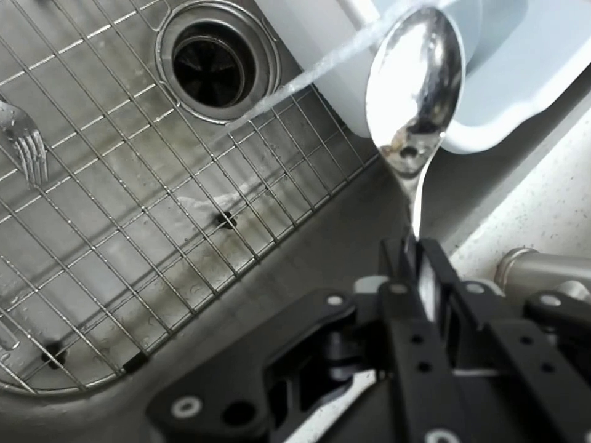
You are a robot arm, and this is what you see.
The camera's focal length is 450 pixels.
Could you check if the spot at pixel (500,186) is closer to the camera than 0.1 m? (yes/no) No
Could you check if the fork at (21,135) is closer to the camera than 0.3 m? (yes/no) No
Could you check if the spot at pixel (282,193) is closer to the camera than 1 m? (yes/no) Yes
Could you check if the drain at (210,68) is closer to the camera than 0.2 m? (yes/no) No
